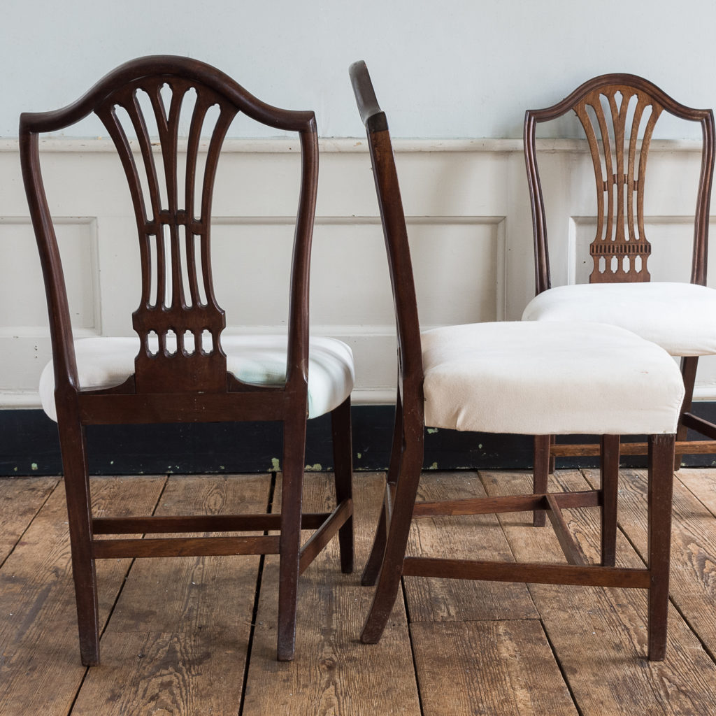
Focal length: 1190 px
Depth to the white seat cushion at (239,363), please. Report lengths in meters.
1.9 m
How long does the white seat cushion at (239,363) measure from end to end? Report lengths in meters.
0.5 m
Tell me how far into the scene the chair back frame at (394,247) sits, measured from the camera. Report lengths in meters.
1.9 m
